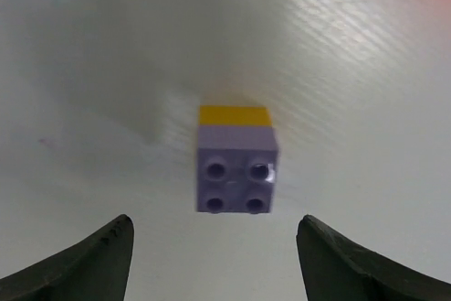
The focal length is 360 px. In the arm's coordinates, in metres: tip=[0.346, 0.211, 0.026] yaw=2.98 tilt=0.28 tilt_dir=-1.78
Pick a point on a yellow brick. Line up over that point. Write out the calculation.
Yellow brick: at (221, 115)
Going straight down, the gripper lands at: (213, 169)
Offset right in the image ≈ 0.004 m
Offset up in the image ≈ 0.033 m
Image right, in the arm's axes = (cos(yaw), sin(yaw)) = (cos(2.98), sin(2.98)) = (-0.987, 0.161)
Image up, in the arm's axes = (-sin(yaw), cos(yaw)) = (-0.161, -0.987)
Move = offset right · image right + offset up · image up = 0.004 · (-0.987, 0.161) + 0.033 · (-0.161, -0.987) = (-0.009, -0.032) m
New position = tip + move = (0.346, 0.211) + (-0.009, -0.032) = (0.337, 0.179) m
Distance to move = √((-0.009)² + (-0.032)²) = 0.033 m
Lined up to begin with (within 0.02 m)? 0.033 ≥ 0.02, so no
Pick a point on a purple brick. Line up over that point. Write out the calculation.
Purple brick: at (237, 155)
Going straight down, the gripper lands at: (213, 169)
Offset right in the image ≈ 0.009 m
Offset up in the image ≈ 0.030 m
Image right, in the arm's axes = (cos(yaw), sin(yaw)) = (cos(2.98), sin(2.98)) = (-0.987, 0.161)
Image up, in the arm's axes = (-sin(yaw), cos(yaw)) = (-0.161, -0.987)
Move = offset right · image right + offset up · image up = 0.009 · (-0.987, 0.161) + 0.030 · (-0.161, -0.987) = (-0.014, -0.028) m
New position = tip + move = (0.346, 0.211) + (-0.014, -0.028) = (0.332, 0.183) m
Distance to move = √((-0.014)² + (-0.028)²) = 0.031 m
Lined up to begin with (within 0.02 m)? 0.031 ≥ 0.02, so no
